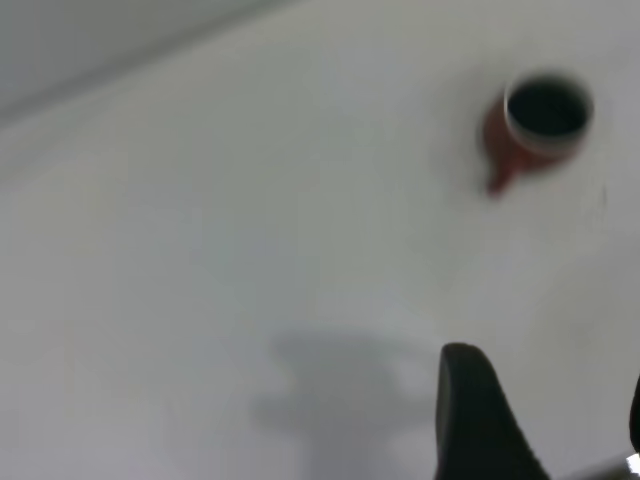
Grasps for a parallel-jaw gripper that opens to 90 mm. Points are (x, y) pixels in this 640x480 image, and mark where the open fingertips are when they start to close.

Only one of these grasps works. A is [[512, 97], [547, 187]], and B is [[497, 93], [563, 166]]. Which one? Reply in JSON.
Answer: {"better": "B", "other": "slips"}

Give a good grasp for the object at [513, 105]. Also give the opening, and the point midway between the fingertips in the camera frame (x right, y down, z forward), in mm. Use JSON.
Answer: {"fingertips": [[496, 97], [580, 150]], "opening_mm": 90, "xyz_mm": [193, -113, 565]}

